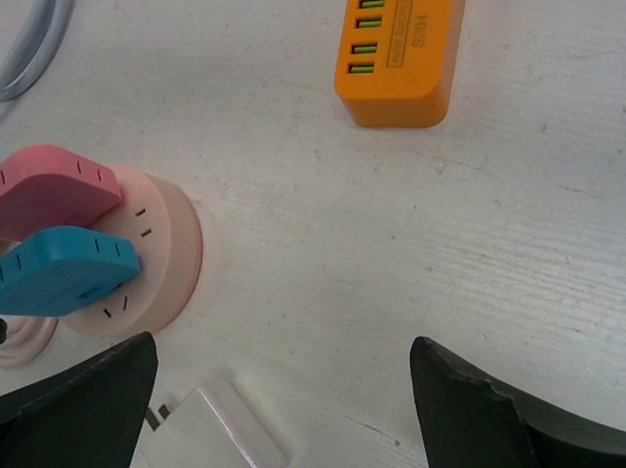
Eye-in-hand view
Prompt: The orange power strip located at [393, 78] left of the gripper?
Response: No.

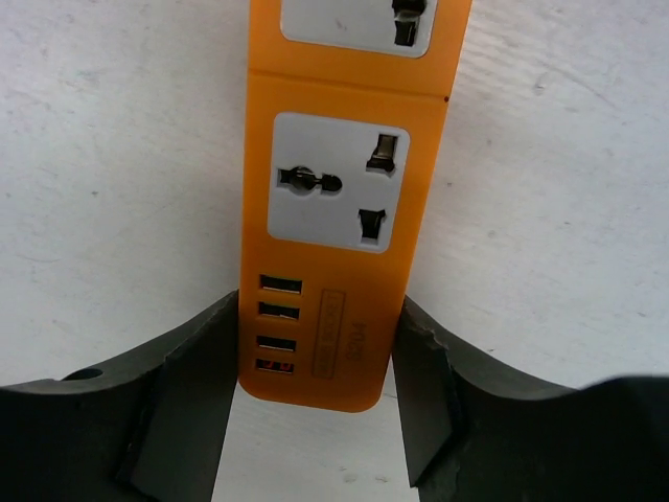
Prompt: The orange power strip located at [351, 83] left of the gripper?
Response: No.

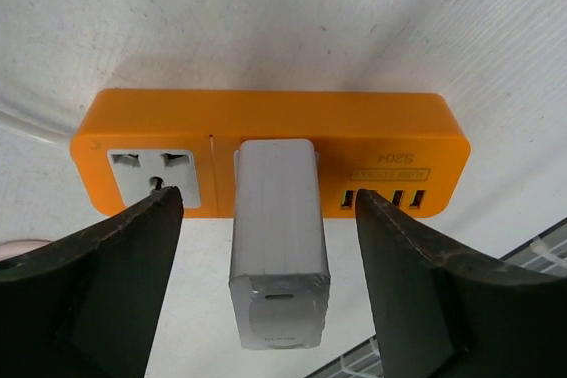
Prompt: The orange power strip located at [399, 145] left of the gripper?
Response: No.

